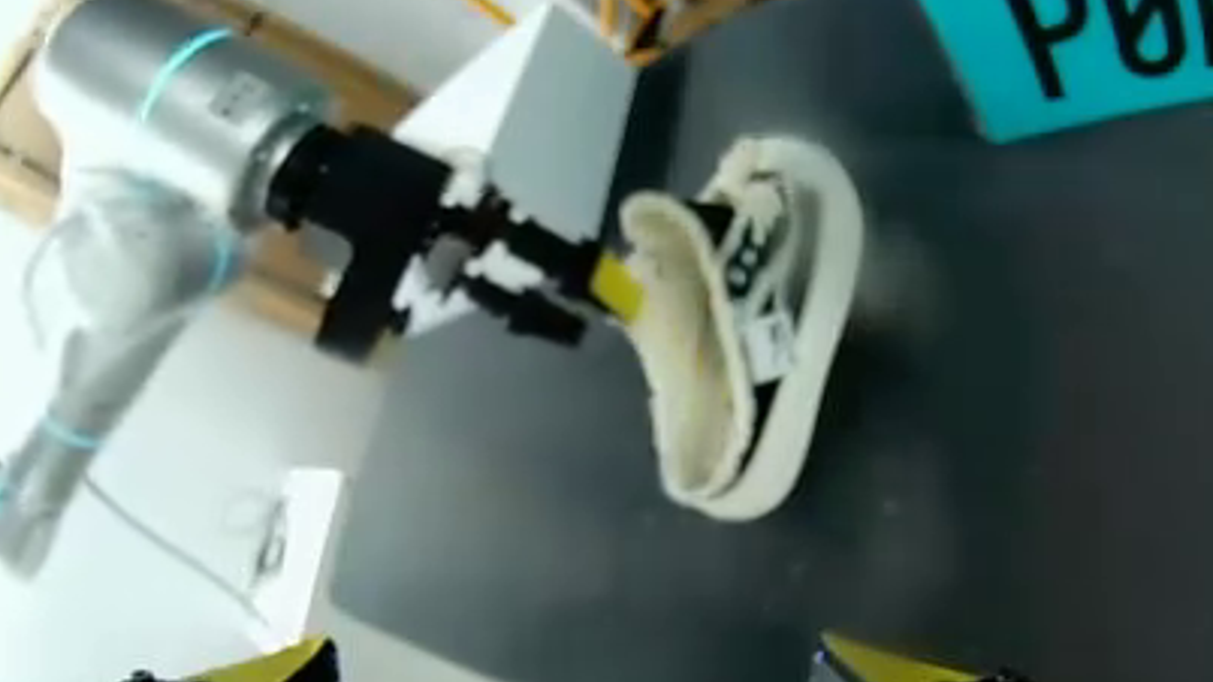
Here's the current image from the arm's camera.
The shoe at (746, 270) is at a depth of 333 mm.
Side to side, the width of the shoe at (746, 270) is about 132 mm.
